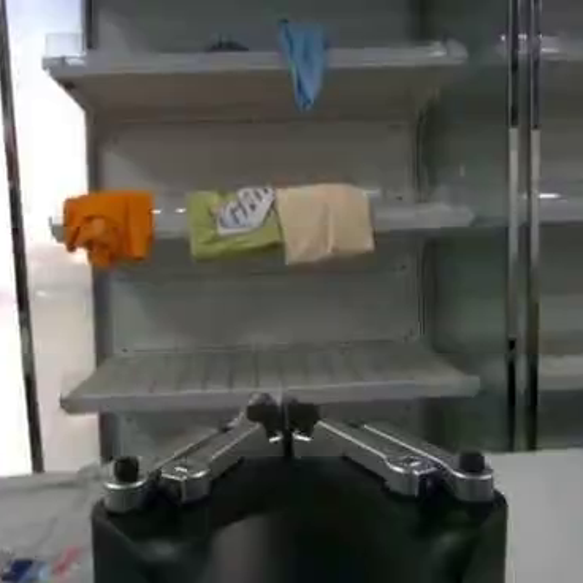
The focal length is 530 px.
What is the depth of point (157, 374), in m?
1.259
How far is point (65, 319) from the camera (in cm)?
167.8
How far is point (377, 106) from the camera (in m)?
1.424
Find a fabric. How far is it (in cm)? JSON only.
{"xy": [323, 213], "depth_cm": 110.0}
